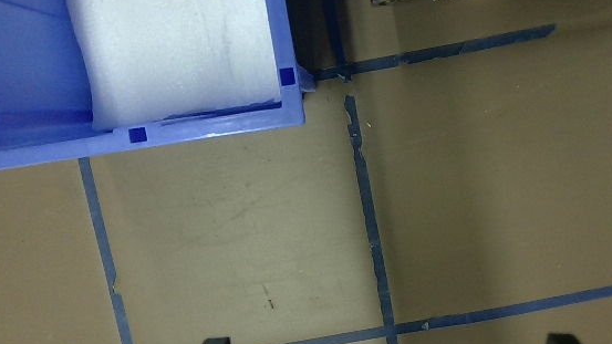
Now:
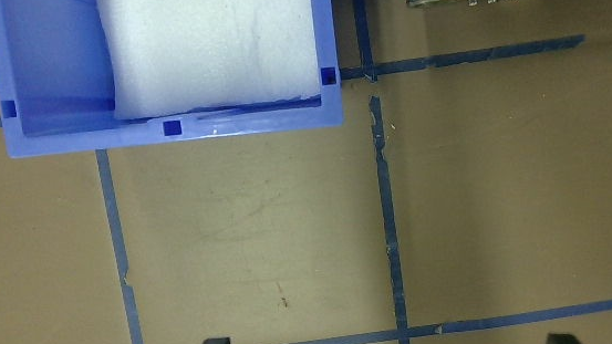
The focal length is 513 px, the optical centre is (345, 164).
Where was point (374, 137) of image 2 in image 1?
[351, 136]
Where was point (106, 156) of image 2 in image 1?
[89, 166]
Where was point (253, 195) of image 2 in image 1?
[235, 199]
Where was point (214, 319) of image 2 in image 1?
[202, 323]
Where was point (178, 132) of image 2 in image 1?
[145, 138]
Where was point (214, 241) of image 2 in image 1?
[198, 246]
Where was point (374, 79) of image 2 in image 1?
[348, 78]
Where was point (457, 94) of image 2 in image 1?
[431, 89]
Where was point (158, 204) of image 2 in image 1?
[142, 211]
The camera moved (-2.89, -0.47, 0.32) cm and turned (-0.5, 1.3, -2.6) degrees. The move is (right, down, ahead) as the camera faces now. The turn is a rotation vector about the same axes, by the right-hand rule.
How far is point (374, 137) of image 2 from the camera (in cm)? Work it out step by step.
In image 1: (351, 136)
Lens distortion: small
Without the rotation = (351, 136) rotated by (0.5, -1.3, 2.6) degrees = (341, 132)
Disparity in x = 341 − 374 = -33 px
Pixels from centre = 341 − 345 = -4 px
Depth = (focal length × move right − pixels from centre × move ahead) / disparity = (513 × (-2.89) − (-4) × 0.32) / (-33) = (-1482.57 − (-1.28)) / (-33) = -1481.29 / (-33) = 44.9 cm
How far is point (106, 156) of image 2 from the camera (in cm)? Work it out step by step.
In image 1: (89, 166)
Lens distortion: small
Without the rotation = (89, 166) rotated by (0.5, -1.3, 2.6) degrees = (75, 150)
Disparity in x = 75 − 106 = -31 px
Pixels from centre = 75 − 345 = -270 px
Depth = (focal length × move right − pixels from centre × move ahead) / disparity = (513 × (-2.89) − (-270) × 0.32) / (-31) = (-1482.57 − (-86.4)) / (-31) = -1396.17 / (-31) = 45.0 cm
